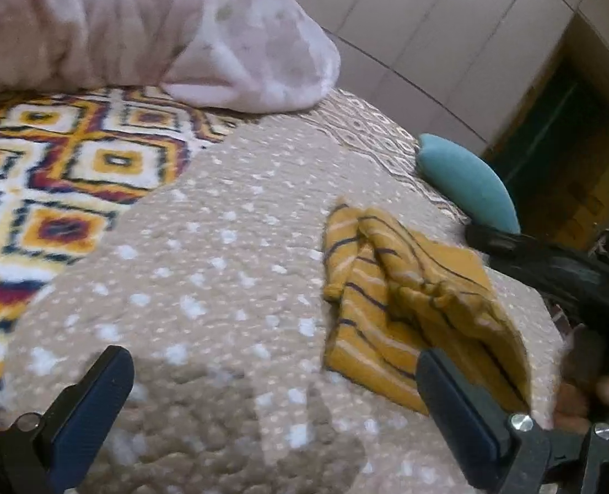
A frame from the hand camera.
Quick one: depth of the teal pillow seen at column 467, row 184?
=> Approximately 90 cm.
How far is the pink crumpled blanket seen at column 70, row 8 from me, looking through this camera?
=> Approximately 22 cm.
What's the distance from my viewpoint to the beige dotted bedspread seen at column 214, row 278?
=> Approximately 24 cm.
How far does the camera sit from the small mustard-yellow sweater seen at column 412, row 300?
=> Approximately 28 cm.
Work out how far the point at column 364, row 490 is from the camera's viewpoint.
=> Approximately 17 cm.
Which of these two is further from the camera: the point at column 399, row 440, the point at column 366, row 4?
=> The point at column 366, row 4.
What's the spatial distance between the small mustard-yellow sweater seen at column 412, row 300 and the beige dotted bedspread seen at column 214, row 278?
=> Approximately 16 cm.
Looking at this photo, is the point at column 345, row 107 or the point at column 386, row 188 farther from where the picture was taken?
=> The point at column 345, row 107.
